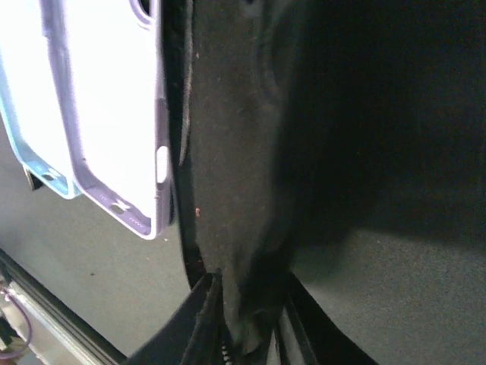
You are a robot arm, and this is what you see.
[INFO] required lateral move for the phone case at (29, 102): left
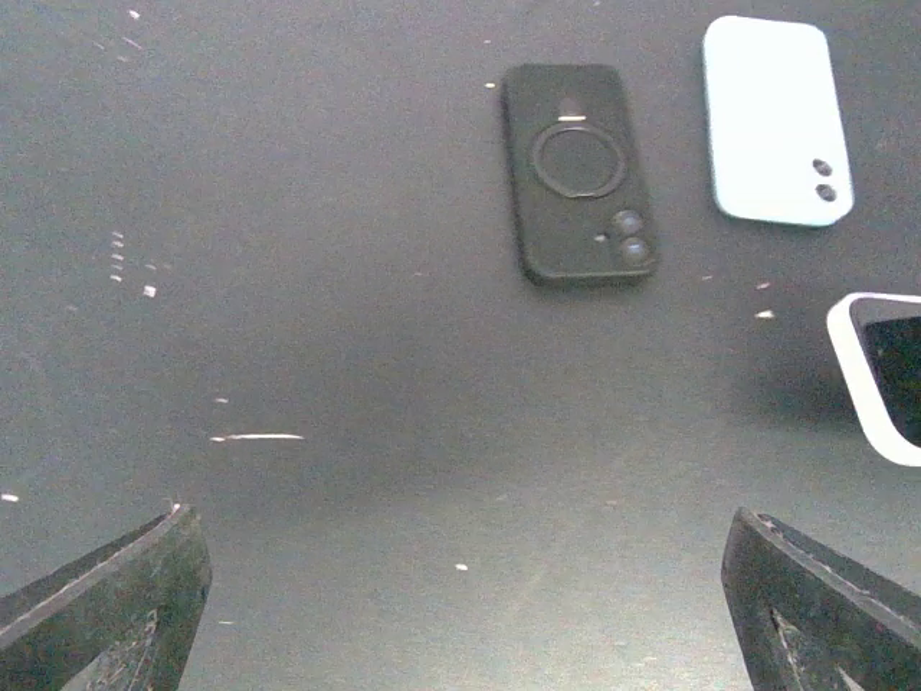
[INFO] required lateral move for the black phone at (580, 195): right
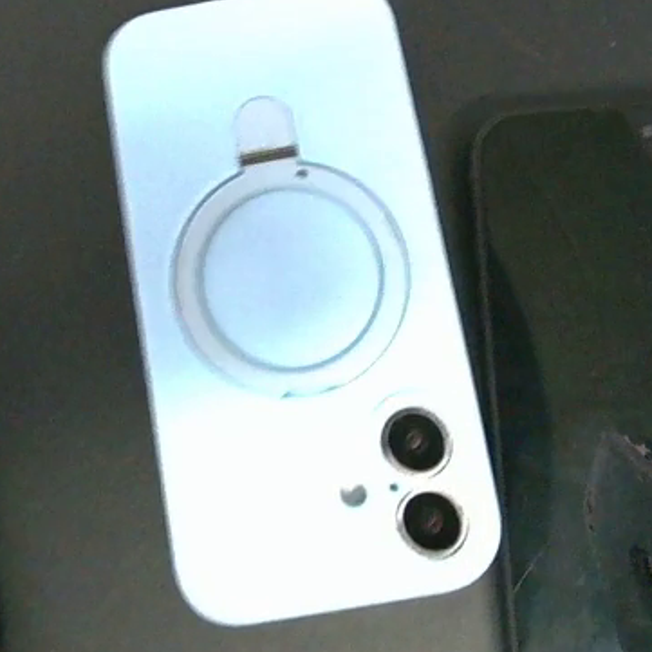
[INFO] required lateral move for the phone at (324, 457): right
